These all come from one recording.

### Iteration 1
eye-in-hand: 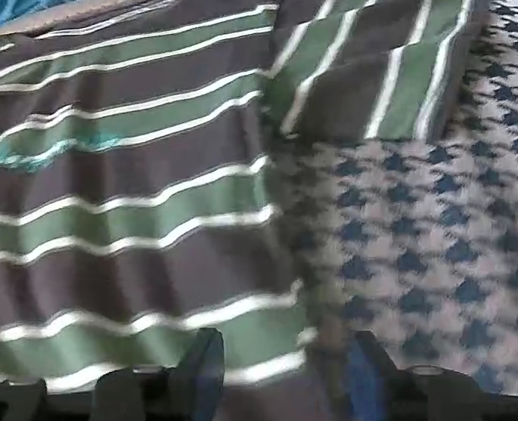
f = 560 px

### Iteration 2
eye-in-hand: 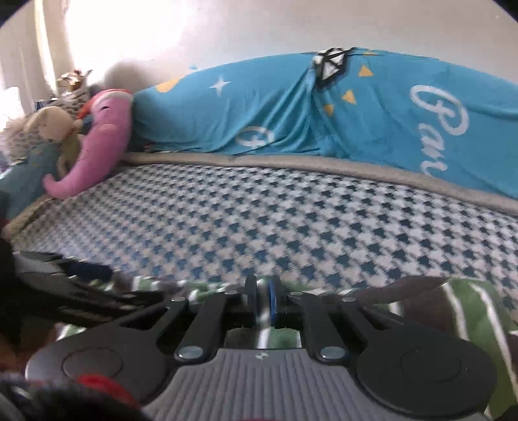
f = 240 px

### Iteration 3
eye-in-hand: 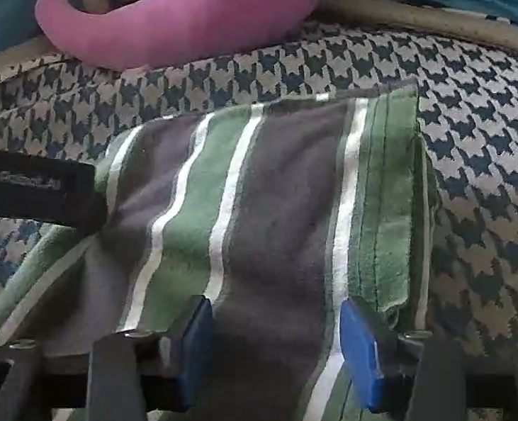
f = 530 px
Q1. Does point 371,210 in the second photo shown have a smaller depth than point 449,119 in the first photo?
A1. Yep

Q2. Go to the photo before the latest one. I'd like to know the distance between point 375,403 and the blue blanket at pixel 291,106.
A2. ~36.4 cm

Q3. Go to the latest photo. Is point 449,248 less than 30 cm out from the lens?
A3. Yep

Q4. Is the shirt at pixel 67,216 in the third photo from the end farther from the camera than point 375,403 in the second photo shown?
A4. Yep

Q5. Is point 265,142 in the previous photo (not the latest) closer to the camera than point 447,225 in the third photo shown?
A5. Nope

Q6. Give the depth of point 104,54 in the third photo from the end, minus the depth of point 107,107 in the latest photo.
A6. 6.4 cm

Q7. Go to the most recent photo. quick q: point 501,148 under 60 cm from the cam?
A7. Yep

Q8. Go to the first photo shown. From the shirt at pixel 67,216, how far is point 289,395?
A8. ~17.9 cm

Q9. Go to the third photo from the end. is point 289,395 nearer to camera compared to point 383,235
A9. Yep

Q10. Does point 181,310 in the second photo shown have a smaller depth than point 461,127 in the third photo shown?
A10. Yep

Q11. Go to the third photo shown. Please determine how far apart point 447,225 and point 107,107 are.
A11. ~24.6 cm

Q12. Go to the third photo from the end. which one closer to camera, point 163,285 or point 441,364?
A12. Point 441,364

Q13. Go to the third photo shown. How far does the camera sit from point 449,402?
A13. ~7.1 cm

